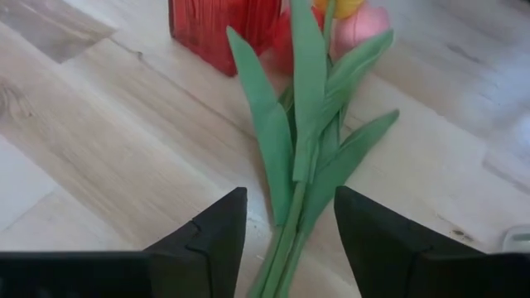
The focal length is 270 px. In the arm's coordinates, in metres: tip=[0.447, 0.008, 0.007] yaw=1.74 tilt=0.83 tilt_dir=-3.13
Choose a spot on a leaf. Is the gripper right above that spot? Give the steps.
Leaf: pixel (269, 118)
Where the gripper would land: (282, 206)
Error right in the image ≈ -0.007 m
Error up in the image ≈ 0.040 m
Image right, in the arm's axes = (cos(yaw), sin(yaw)) = (cos(1.74), sin(1.74)) = (-0.168, 0.986)
Image up, in the arm's axes = (-sin(yaw), cos(yaw)) = (-0.986, -0.168)
Move = error right · image right + error up · image up = -0.007 · (-0.168, 0.986) + 0.040 · (-0.986, -0.168) = (-0.038, -0.014) m
Target = tip + move = (0.447, 0.008) + (-0.038, -0.014) = (0.409, -0.006) m
Length of the move = √((-0.038)² + (-0.014)²) = 0.040 m
Lined up (within 0.02 m)? 0.040 ≥ 0.02, so no
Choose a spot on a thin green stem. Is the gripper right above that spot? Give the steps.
Thin green stem: pixel (290, 230)
Where the gripper would land: (282, 206)
Error right in the image ≈ 0.004 m
Error up in the image ≈ -0.010 m
Image right, in the arm's axes = (cos(yaw), sin(yaw)) = (cos(1.74), sin(1.74)) = (-0.168, 0.986)
Image up, in the arm's axes = (-sin(yaw), cos(yaw)) = (-0.986, -0.168)
Move = error right · image right + error up · image up = 0.004 · (-0.168, 0.986) + (-0.010) · (-0.986, -0.168) = (0.009, 0.006) m
Target = tip + move = (0.447, 0.008) + (0.009, 0.006) = (0.456, 0.014) m
Length of the move = √(0.009² + 0.006²) = 0.011 m
Lined up (within 0.02 m)? 0.011 < 0.02, so yes
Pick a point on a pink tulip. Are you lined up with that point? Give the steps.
Pink tulip: pixel (367, 24)
Where the gripper would land: (282, 206)
Error right in the image ≈ 0.054 m
Error up in the image ≈ 0.112 m
Image right, in the arm's axes = (cos(yaw), sin(yaw)) = (cos(1.74), sin(1.74)) = (-0.168, 0.986)
Image up, in the arm's axes = (-sin(yaw), cos(yaw)) = (-0.986, -0.168)
Move = error right · image right + error up · image up = 0.054 · (-0.168, 0.986) + 0.112 · (-0.986, -0.168) = (-0.120, 0.034) m
Target = tip + move = (0.447, 0.008) + (-0.120, 0.034) = (0.327, 0.042) m
Length of the move = √((-0.120)² + 0.034²) = 0.125 m
Lined up (within 0.02 m)? 0.125 ≥ 0.02, so no
